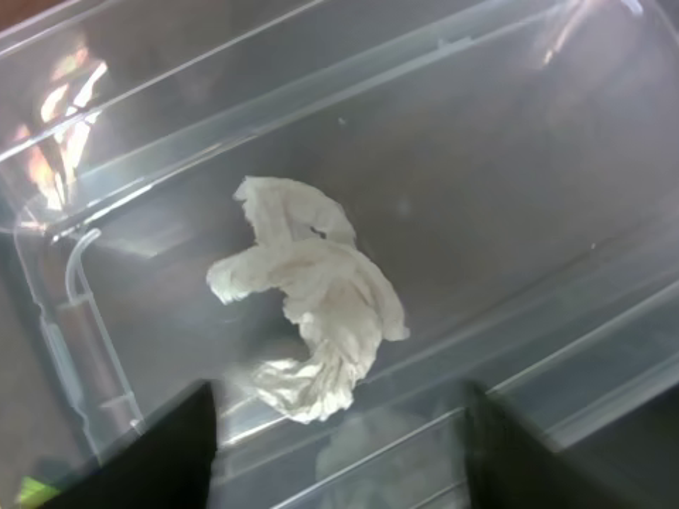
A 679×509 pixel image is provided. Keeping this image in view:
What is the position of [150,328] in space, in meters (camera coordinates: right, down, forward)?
(-0.080, 0.032, 0.194)

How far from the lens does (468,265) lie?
20.2 centimetres

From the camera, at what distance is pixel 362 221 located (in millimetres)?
202

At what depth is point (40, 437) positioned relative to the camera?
0.188 m

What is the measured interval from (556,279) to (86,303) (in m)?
0.204

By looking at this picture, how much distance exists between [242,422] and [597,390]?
6.00 inches

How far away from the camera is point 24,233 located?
19.3 centimetres

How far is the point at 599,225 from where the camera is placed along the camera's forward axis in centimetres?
20.6

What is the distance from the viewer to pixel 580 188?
20.7 cm

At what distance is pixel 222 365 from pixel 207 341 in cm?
1.2

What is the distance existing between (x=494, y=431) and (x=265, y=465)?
0.460 feet

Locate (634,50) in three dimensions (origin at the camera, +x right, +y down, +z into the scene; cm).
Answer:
(13.8, -9.6, 21.4)

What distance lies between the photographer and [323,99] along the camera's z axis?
0.207m

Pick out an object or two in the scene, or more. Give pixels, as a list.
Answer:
- clear tub (550, 156)
- white scrap (309, 306)

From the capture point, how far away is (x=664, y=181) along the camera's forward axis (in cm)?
20.9
